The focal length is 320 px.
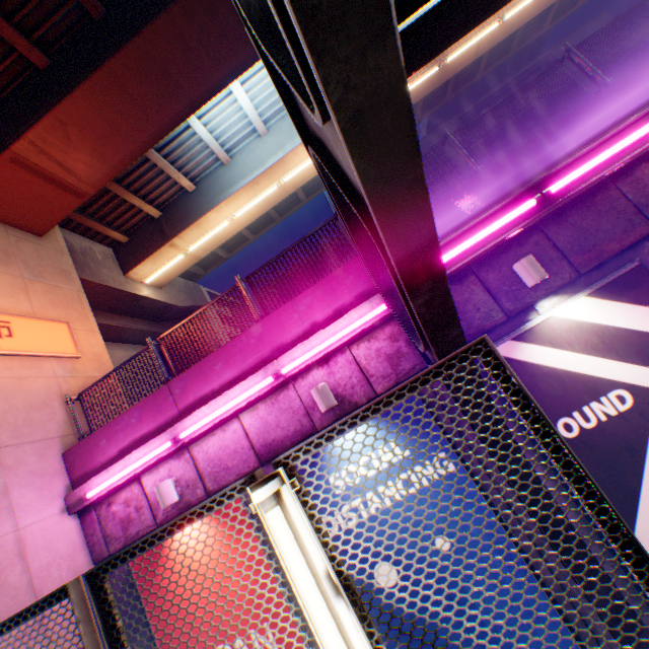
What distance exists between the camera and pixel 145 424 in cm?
652

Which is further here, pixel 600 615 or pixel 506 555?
pixel 506 555

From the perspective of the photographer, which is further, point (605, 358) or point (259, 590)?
point (605, 358)

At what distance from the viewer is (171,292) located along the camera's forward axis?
51.5 feet

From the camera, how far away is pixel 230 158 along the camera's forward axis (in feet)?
41.5

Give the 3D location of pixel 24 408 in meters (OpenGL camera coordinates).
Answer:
(-6.28, -1.75, -6.80)

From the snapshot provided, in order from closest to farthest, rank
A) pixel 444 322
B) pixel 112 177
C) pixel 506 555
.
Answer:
pixel 444 322 < pixel 506 555 < pixel 112 177

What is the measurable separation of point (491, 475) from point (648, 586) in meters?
4.12

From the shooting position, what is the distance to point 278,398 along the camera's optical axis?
19.2 feet

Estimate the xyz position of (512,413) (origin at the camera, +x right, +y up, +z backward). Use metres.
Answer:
(2.81, -1.32, -4.84)

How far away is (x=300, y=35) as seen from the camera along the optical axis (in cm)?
96

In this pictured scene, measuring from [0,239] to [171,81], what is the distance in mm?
6126

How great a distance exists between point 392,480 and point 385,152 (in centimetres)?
497

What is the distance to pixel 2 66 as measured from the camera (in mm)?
7484

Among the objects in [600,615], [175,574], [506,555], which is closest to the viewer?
[600,615]

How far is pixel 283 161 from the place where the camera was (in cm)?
1228

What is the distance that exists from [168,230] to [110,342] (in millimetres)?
5575

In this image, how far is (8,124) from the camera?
7.75 metres

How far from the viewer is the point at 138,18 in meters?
7.14

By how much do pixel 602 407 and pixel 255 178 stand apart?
1213 centimetres

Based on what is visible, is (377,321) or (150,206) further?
(150,206)

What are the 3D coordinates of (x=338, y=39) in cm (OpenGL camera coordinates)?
(4, 86, -98)

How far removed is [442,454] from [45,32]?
39.6 ft
